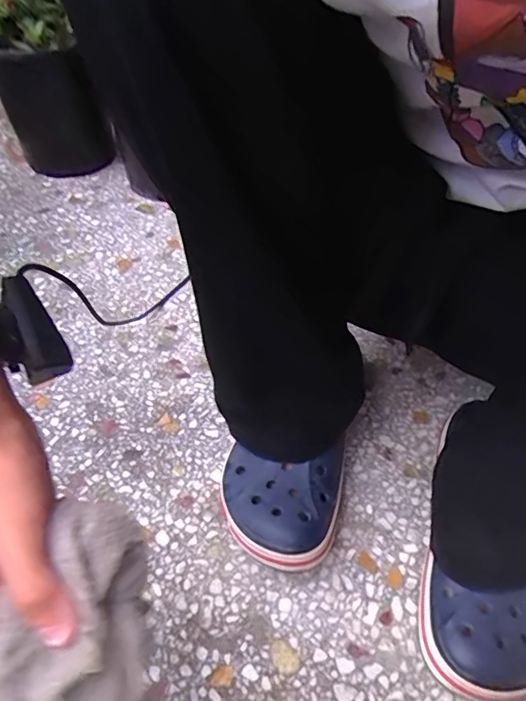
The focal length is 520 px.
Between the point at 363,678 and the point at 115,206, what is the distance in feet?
2.434

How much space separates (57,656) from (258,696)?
8.30 inches

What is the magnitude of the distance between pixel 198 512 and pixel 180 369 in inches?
7.47

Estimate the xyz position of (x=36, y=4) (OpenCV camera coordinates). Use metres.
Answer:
(-0.327, -0.499, 0.763)

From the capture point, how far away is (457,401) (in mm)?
616

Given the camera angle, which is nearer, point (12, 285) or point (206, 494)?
point (12, 285)

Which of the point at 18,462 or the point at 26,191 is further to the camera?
the point at 26,191

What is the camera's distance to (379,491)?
1.753 ft

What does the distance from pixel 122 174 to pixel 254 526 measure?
0.696 metres

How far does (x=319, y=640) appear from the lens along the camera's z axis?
43.5cm

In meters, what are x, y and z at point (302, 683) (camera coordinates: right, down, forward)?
(0.032, 0.270, 0.412)

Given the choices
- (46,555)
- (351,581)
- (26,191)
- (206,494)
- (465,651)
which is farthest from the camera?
(26,191)

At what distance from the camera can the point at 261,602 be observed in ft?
1.490

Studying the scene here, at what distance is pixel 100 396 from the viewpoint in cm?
60.0

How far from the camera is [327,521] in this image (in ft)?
1.493

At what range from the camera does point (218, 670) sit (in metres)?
0.415

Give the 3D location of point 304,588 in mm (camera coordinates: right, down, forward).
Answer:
(38, 216, 464)

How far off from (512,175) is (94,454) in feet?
1.494

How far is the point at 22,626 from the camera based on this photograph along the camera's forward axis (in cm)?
26.3

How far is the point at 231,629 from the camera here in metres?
0.438

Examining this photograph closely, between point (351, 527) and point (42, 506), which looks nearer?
point (42, 506)

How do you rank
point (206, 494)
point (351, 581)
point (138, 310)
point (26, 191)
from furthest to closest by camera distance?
point (26, 191)
point (138, 310)
point (206, 494)
point (351, 581)

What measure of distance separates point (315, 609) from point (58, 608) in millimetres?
261
